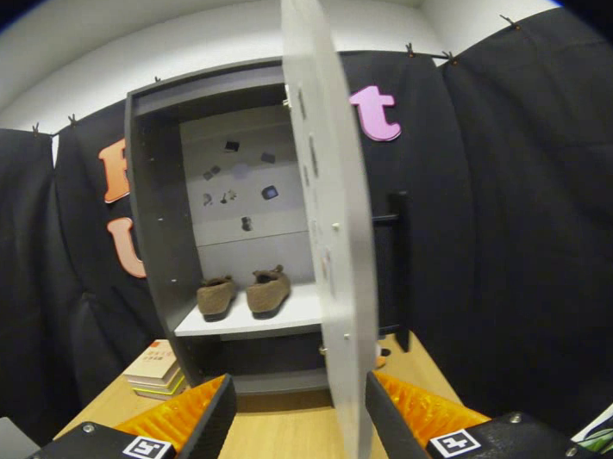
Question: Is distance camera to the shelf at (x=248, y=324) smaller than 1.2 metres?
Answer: yes

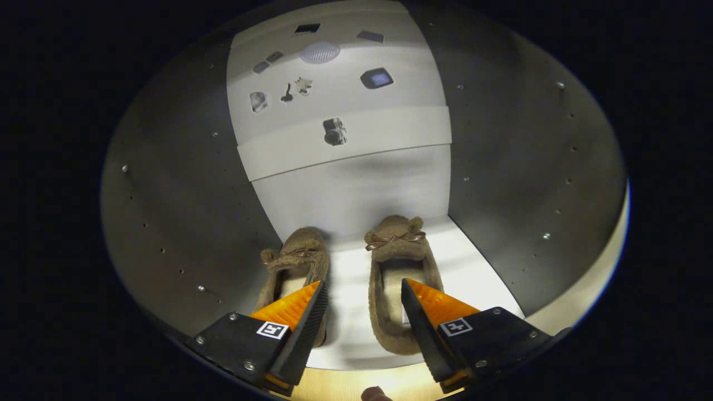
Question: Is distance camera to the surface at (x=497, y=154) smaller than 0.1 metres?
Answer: no

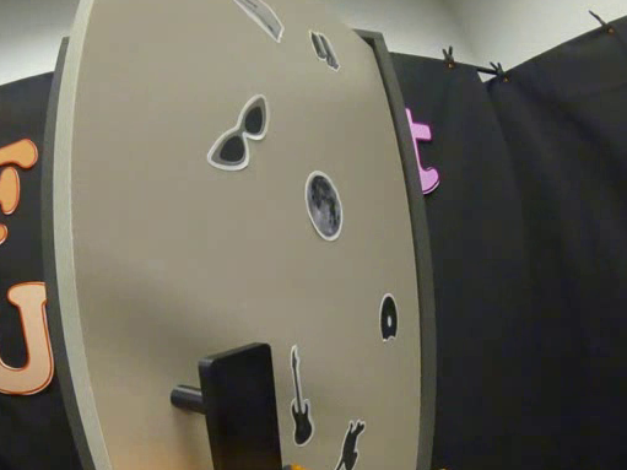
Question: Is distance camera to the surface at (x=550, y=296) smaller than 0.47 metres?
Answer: no

